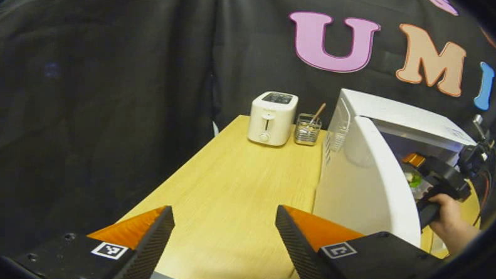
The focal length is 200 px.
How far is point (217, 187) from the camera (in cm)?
43.3
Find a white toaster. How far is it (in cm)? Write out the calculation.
Position in the image: (274, 105)
Edge pixels: (251, 114), (293, 122)
Size in pixels = sqrt((293 - 251)**2 + (122 - 114)**2) = 43 px
True size ~ 12.7 cm
Depth = focal length * true size / size in pixels = 200 * 12.7 / 43 = 59.1 cm
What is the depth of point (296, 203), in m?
0.39
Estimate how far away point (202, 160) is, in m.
0.53
